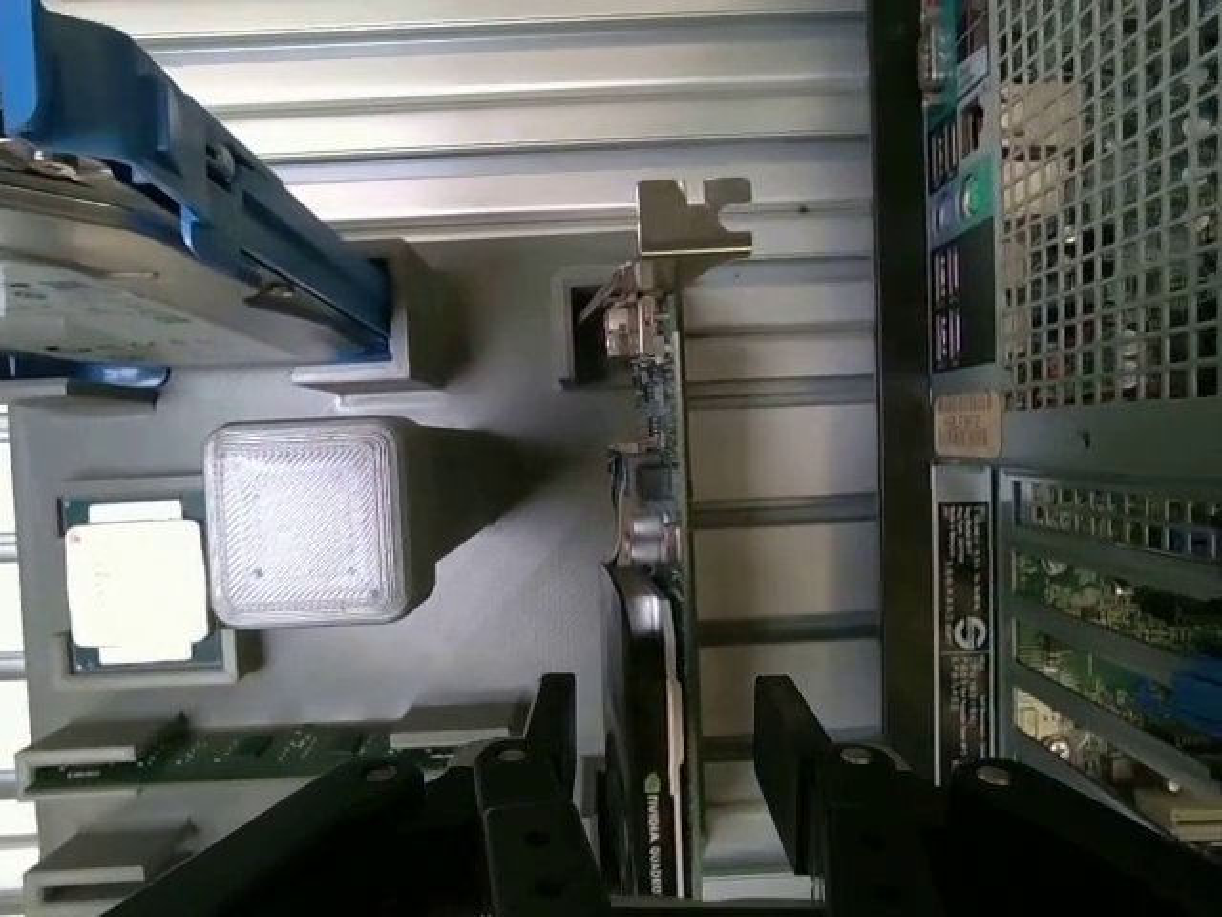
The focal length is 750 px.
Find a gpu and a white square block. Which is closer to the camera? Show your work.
Gpu: pixel (650, 575), depth ~ 17.4 cm
White square block: pixel (308, 522), depth ~ 10.1 cm
Compare the depths: 10.1 < 17.4
Answer: white square block
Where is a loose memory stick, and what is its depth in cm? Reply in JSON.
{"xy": [212, 755], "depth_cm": 22.7}
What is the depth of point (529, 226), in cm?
24.6
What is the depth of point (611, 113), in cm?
24.5
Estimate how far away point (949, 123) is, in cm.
20.9
